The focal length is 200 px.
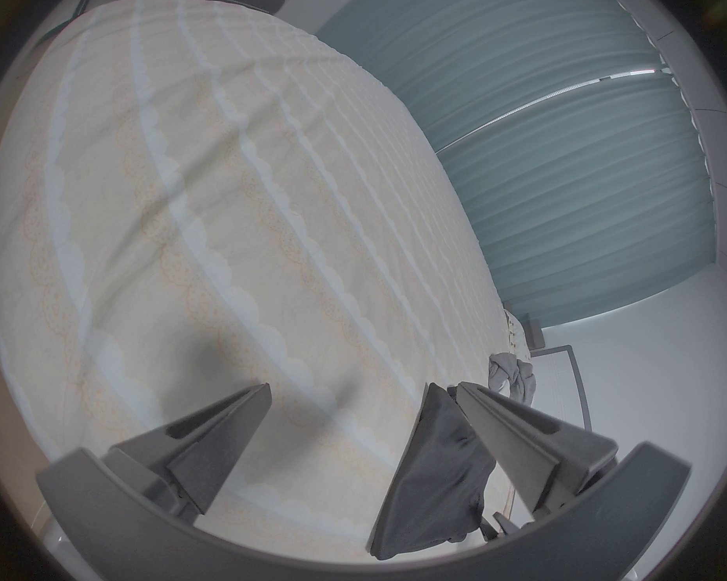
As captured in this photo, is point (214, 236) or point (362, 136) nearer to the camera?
point (214, 236)

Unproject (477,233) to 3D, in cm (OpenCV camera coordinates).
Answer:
(85.3, -42.6, 137.3)

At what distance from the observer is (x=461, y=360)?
355mm

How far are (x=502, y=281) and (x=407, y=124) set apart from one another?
1.360 metres

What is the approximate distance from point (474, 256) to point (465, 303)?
0.435m

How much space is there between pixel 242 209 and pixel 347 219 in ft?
0.371

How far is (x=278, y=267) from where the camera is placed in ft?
0.455

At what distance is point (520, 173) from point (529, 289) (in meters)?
0.895

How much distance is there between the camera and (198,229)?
0.100m

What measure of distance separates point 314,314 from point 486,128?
5.262 feet

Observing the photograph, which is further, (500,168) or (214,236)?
(500,168)

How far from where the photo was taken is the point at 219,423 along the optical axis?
2.12 inches

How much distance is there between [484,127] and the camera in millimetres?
986

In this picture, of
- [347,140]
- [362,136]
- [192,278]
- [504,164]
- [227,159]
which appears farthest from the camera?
[504,164]

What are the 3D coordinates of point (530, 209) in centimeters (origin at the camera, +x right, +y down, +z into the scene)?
(115.6, -56.0, 110.1)

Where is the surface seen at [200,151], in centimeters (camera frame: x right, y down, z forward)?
(-11.8, -10.0, 10.3)

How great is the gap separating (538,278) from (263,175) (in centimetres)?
184.6

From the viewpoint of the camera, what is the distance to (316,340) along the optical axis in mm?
146

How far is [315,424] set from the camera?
0.404ft

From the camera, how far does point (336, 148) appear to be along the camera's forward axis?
0.762 ft

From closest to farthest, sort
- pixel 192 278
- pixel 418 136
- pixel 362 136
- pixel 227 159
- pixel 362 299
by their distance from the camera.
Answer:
pixel 192 278 < pixel 227 159 < pixel 362 299 < pixel 362 136 < pixel 418 136

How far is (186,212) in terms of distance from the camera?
0.095 meters
